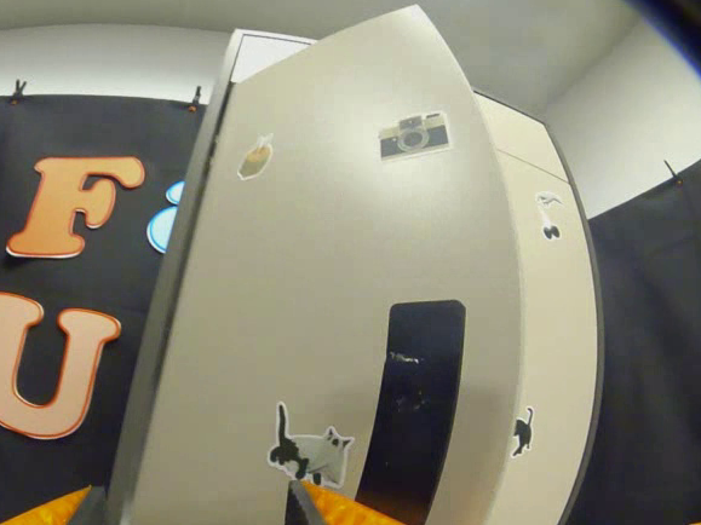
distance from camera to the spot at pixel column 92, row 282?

63.1 cm

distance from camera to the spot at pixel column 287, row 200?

29.3 cm

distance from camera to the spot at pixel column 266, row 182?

31.2 cm

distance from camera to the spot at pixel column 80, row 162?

74.2 cm

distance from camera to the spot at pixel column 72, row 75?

94.4 cm

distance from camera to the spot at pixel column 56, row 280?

59.7 cm

